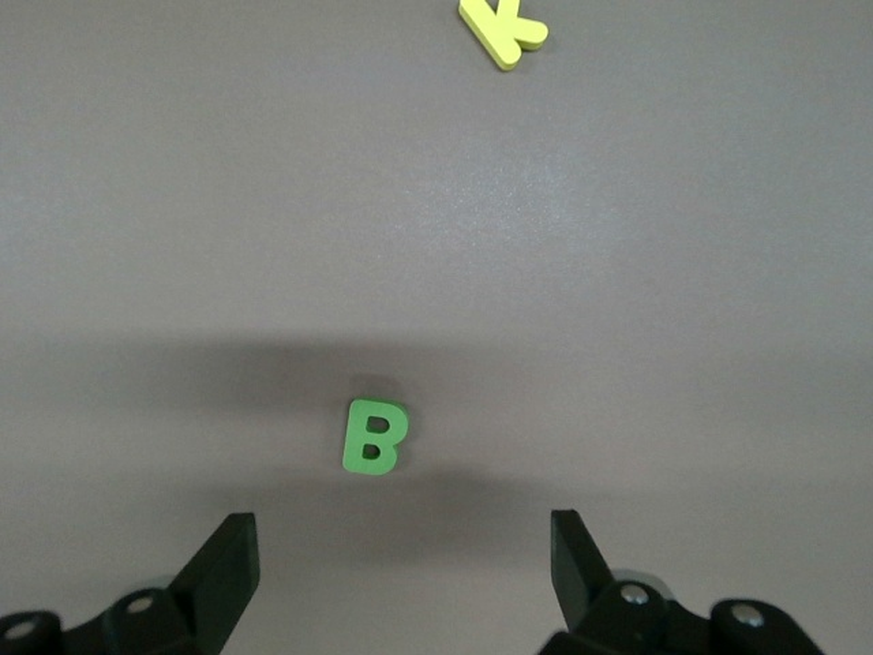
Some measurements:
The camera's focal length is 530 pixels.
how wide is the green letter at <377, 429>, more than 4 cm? no
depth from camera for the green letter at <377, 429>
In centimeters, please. 22.2 cm
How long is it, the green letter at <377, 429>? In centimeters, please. 3.1 cm
